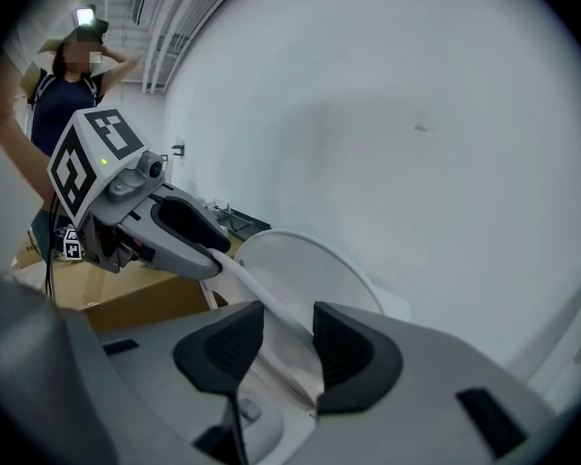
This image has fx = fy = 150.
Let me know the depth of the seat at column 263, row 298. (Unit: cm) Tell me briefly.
10.8 centimeters from the camera.
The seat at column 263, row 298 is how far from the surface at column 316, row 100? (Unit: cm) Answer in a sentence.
It comes to 49.5 centimeters.
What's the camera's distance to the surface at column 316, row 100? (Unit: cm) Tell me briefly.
Estimated at 34.1 centimeters.
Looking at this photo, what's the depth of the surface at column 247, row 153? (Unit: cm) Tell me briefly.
About 57.2 centimeters.
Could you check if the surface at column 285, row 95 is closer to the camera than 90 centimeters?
Yes.
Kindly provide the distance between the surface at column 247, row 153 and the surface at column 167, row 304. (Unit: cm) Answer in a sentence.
They're about 60.3 centimeters apart.
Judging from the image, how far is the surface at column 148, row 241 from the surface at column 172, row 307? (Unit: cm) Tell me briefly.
38.7 centimeters or so.
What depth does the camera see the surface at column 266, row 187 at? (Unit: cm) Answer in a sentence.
The surface at column 266, row 187 sits about 53.9 centimeters away.
